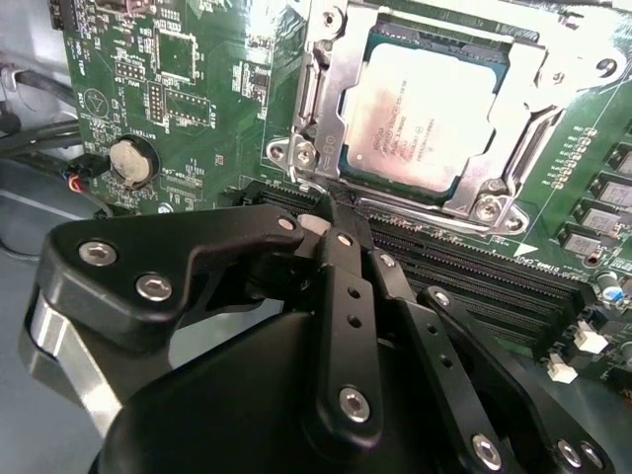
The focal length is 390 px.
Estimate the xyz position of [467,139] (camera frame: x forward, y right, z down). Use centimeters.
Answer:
(12.7, 5.0, -3.1)

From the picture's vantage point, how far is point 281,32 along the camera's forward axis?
0.432 ft

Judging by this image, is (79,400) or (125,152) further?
(125,152)

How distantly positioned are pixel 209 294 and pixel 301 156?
0.234 ft

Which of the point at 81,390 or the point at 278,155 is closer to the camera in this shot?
the point at 81,390

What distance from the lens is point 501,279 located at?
0.519 feet

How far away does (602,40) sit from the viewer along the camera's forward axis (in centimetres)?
10.8

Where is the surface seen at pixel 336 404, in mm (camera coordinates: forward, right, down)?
(61, 3, 26)

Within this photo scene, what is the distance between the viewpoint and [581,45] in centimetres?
11.0

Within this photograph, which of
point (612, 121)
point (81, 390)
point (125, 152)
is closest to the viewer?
point (81, 390)

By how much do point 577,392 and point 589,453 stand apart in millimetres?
108

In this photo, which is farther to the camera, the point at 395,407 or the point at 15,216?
the point at 15,216

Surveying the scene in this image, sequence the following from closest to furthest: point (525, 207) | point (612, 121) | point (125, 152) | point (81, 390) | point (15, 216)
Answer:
point (81, 390) < point (612, 121) < point (525, 207) < point (125, 152) < point (15, 216)

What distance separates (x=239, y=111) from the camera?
15.2cm

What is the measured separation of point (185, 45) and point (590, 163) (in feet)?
0.48

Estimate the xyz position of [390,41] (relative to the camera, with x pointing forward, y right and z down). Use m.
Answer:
(0.119, 0.023, -0.059)

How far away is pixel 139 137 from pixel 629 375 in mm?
237

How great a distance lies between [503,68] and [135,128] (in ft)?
0.47

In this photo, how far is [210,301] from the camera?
99 millimetres

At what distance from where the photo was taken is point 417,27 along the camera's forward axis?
4.56 inches

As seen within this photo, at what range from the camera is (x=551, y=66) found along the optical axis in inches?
4.39

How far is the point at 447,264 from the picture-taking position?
16.1cm

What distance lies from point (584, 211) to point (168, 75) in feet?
0.52
